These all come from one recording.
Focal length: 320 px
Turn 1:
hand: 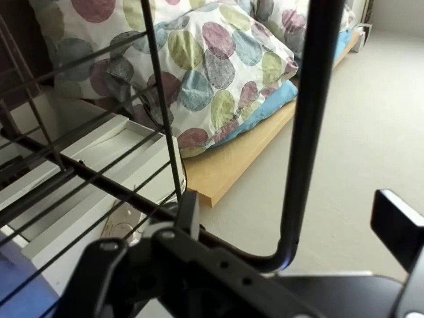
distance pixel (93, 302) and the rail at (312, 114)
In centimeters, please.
Approx. 12.2 centimetres
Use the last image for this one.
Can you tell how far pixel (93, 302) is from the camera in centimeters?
Approx. 8.4 centimetres
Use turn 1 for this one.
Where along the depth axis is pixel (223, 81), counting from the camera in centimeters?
Approx. 109.4 centimetres
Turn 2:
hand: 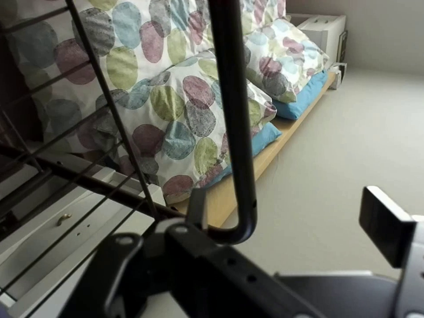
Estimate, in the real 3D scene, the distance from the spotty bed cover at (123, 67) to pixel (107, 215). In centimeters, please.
Approx. 47.5 centimetres
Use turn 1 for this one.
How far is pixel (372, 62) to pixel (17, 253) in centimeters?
Approx. 210.0 centimetres
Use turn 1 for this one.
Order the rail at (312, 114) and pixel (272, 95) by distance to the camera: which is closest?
The rail at (312, 114)
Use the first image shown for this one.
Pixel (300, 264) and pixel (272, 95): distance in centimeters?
Approx. 66.9 centimetres
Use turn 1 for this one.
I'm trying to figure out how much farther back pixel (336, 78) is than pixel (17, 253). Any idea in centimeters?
Approx. 115.9 centimetres
